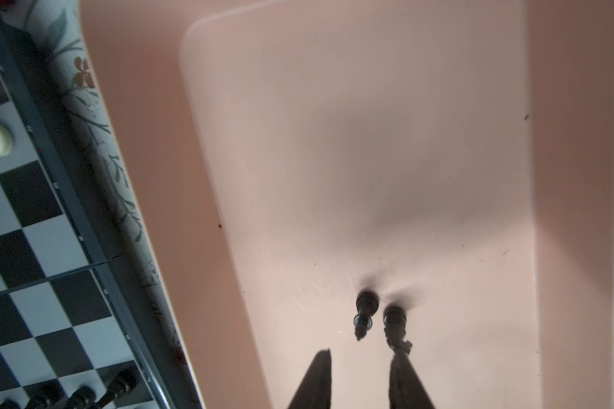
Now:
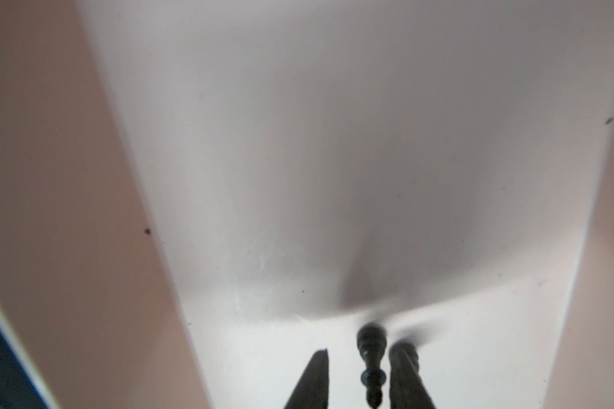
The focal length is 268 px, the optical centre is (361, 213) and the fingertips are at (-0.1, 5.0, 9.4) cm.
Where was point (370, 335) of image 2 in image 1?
[365, 295]
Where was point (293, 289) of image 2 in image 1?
[309, 263]
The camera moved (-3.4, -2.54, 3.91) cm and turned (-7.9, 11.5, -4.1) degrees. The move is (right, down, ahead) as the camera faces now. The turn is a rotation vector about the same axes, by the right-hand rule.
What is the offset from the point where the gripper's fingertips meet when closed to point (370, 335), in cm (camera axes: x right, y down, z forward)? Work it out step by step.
In image 1: (365, 295)
Lens distortion: small
With the camera's turn undone = (365, 295) rotated by (7.9, -11.5, 4.1) degrees = (307, 255)
Shift in y = 255 - 335 = -80 px
Pixels from centre = 255 - 213 = 42 px
Depth = (focal length · move down - pixels from centre · move ahead) / shift = (268 · (-2.54) - 42 · 3.91) / (-80) = (-680.72 - 164.22) / (-80) = -844.94 / (-80) = 10.6 cm
Right of the camera ≈ 0.4 cm
Down from the camera ≈ 4.5 cm
From the fingertips = (right, down, depth) - fingertips = (0.4, 4.5, 10.6) - (-0.1, 5.0, 9.4) = (0.5, -0.5, 1.2) cm
Between the fingers? maybe
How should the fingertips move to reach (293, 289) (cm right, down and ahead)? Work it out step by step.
In image 1: (309, 263)
Lens distortion: small
With the camera's turn undone = (309, 263) rotated by (7.9, -11.5, 4.1) degrees = (249, 221)
Shift in y = 221 - 289 = -68 px
Pixels from centre = 221 - 213 = 8 px
Depth = (focal length · move down - pixels from centre · move ahead) / shift = (268 · (-2.54) - 8 · 3.91) / (-68) = (-680.72 - 31.28) / (-68) = -712 / (-68) = 10.5 cm
Right of the camera ≈ -2.7 cm
Down from the camera ≈ 2.8 cm
From the fingertips = (right, down, depth) - fingertips = (-2.7, 2.8, 10.5) - (-0.1, 5.0, 9.4) = (-2.6, -2.2, 1.1) cm
Between the fingers? no
